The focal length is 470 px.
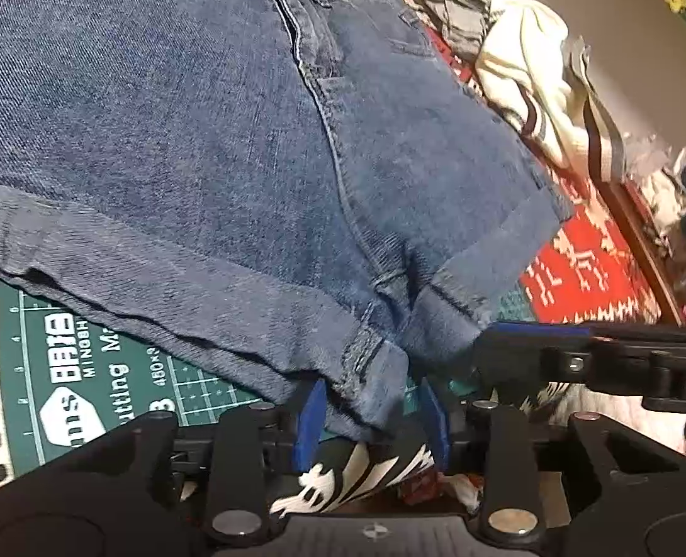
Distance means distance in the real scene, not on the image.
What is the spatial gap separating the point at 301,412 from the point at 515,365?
0.338ft

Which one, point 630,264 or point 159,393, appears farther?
point 630,264

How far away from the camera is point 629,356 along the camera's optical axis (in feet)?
0.473

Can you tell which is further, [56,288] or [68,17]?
[68,17]

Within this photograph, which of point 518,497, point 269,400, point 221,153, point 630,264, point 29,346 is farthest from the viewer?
point 630,264

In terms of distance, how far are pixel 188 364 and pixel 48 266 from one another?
0.194ft

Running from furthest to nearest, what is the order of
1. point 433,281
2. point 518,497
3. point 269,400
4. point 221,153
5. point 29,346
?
point 433,281 > point 221,153 > point 269,400 > point 29,346 > point 518,497

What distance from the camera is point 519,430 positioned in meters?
0.087

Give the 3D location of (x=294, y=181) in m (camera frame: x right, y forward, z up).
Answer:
(-0.023, 0.213, 0.045)

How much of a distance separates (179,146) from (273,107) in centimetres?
6.3

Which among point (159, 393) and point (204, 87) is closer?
point (159, 393)

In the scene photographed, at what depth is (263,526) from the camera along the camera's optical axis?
6.0 cm

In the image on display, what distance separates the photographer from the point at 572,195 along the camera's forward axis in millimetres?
457

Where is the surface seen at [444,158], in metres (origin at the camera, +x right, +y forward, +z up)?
(0.066, 0.300, 0.080)

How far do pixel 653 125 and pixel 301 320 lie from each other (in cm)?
114.3

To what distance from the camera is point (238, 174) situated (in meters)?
0.198

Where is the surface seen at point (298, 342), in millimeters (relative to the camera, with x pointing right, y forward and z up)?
(-17, 172, -24)

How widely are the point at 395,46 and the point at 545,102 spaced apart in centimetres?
19.0

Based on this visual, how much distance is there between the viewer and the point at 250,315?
0.169 metres

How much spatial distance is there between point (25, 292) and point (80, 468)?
3.42 inches

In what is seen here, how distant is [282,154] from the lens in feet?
0.713

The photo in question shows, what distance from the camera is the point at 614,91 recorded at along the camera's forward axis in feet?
3.290

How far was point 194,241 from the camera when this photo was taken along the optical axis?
0.173 metres
